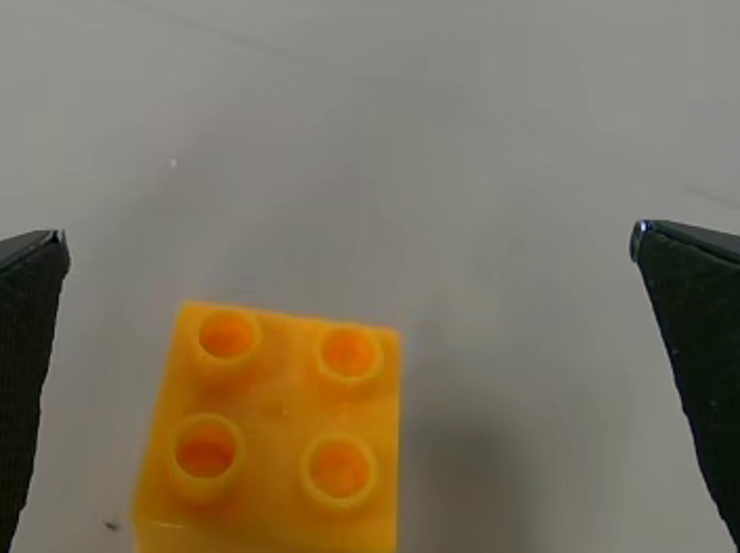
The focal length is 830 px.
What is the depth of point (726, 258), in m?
0.083
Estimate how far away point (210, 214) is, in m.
0.178
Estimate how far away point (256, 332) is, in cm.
11.8
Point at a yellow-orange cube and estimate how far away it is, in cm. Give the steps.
Pixel: (271, 461)
Edge pixels: (145, 452), (399, 487)
Apparent size = sqrt((399 - 145)^2 + (487 - 452)^2) = 256 px
True size: about 3.4 cm
Distance from the camera = focal length * true size / apparent size = 830 * 3.4 / 256 = 11.0 cm
